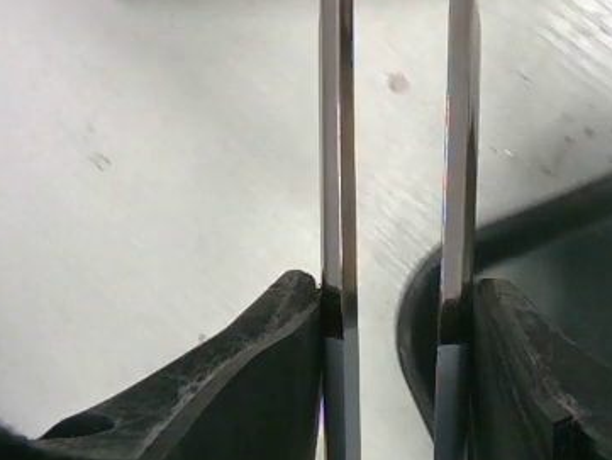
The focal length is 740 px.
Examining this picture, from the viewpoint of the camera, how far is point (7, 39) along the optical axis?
1.033 ft

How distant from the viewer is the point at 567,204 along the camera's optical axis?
0.23m

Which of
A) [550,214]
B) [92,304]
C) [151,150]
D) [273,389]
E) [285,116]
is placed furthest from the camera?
[92,304]

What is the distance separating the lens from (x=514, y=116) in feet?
0.81

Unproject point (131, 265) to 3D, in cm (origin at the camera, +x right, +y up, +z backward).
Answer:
(-6.9, -1.4, -31.2)

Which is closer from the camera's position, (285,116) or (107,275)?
(285,116)

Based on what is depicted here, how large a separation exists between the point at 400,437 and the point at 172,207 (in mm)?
126

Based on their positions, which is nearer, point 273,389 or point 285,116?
point 273,389

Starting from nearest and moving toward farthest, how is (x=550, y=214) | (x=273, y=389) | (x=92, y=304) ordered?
(x=273, y=389) < (x=550, y=214) < (x=92, y=304)

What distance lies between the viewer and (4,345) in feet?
1.13

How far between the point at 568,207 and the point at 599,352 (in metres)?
0.05

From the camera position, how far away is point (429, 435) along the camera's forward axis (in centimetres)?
27.5

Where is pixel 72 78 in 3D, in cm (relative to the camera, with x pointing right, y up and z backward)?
(-9.2, 6.1, -30.7)

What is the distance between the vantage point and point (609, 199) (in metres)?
0.23

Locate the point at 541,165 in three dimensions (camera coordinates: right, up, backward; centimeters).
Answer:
(8.1, 2.2, -24.5)

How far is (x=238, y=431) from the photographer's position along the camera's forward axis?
7.4cm

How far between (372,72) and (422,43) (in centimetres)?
2.1

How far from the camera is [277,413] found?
8.0 centimetres

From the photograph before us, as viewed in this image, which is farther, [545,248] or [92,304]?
[92,304]

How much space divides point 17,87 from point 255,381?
0.857ft

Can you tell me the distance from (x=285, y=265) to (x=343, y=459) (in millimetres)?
160

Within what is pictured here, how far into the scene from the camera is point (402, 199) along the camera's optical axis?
0.27 meters

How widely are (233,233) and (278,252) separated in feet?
0.07
